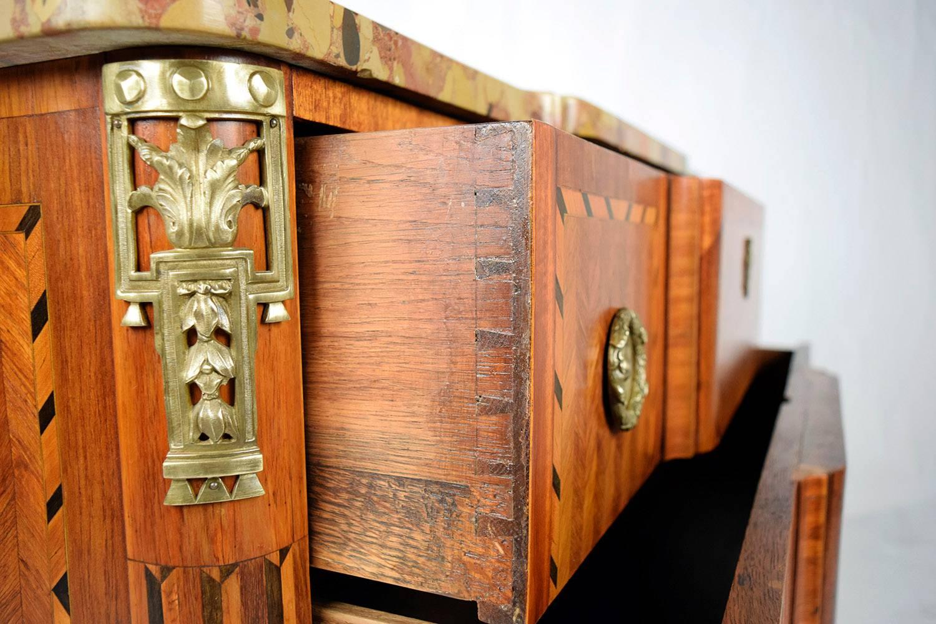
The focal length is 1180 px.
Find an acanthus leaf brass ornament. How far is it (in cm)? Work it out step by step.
Position in the image: (200, 258)
Edges: (185, 60), (215, 502)
Span in the image = √((215 − 185)² + (502 − 60)²) = 443 px
Actual span ≈ 15.5 cm
Depth = focal length × actual span ÷ span in the image = 1180 × 15.5 ÷ 443 = 41.3 cm
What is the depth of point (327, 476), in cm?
46.1
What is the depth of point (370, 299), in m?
0.445
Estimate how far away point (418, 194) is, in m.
0.434
